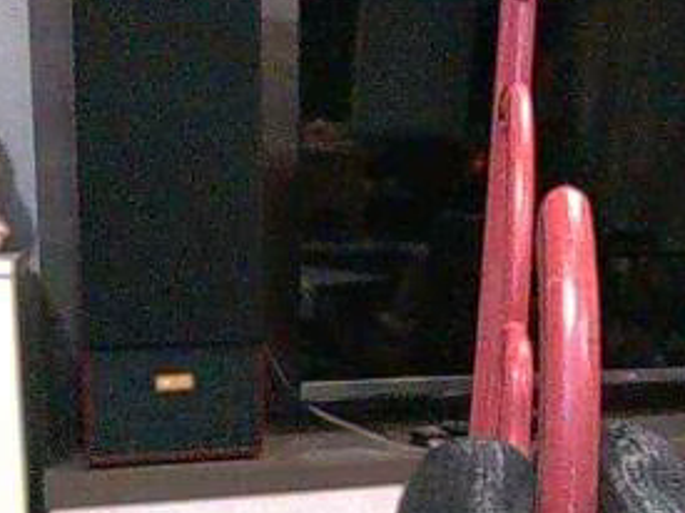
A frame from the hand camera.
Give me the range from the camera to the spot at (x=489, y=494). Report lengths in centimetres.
7.8
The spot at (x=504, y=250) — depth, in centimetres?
12.2
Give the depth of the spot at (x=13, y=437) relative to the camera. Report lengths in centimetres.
125.7
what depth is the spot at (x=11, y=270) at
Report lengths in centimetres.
126.1
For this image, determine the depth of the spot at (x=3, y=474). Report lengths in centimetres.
125.5
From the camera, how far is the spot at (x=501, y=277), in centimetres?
12.1
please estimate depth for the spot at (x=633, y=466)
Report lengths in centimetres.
8.3
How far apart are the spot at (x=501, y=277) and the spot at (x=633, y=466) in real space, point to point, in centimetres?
4.1
